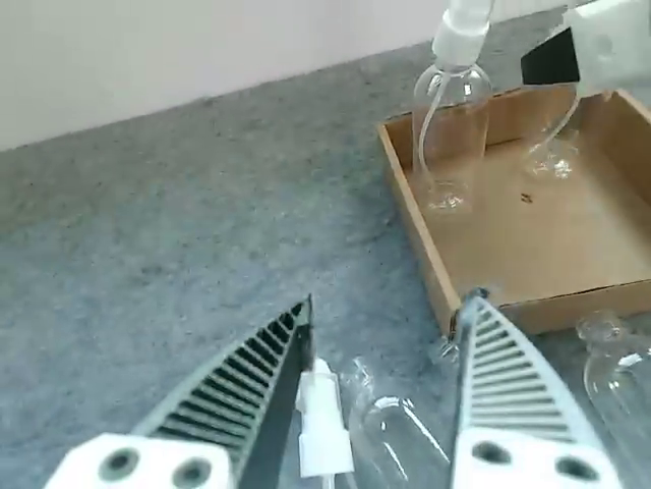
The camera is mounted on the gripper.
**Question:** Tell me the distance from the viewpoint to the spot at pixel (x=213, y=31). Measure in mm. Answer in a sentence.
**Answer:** In camera coordinates, the spot at pixel (x=213, y=31) has a depth of 398 millimeters.

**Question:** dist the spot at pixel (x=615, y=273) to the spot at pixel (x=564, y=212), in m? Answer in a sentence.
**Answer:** The distance of the spot at pixel (x=615, y=273) from the spot at pixel (x=564, y=212) is about 0.050 meters.

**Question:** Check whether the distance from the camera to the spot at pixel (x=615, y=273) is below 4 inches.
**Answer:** No

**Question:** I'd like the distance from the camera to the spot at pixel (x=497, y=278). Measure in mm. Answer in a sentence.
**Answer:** Seen from the camera, the spot at pixel (x=497, y=278) lies at a depth of 265 millimeters.

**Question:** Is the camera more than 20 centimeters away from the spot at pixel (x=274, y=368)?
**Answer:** No

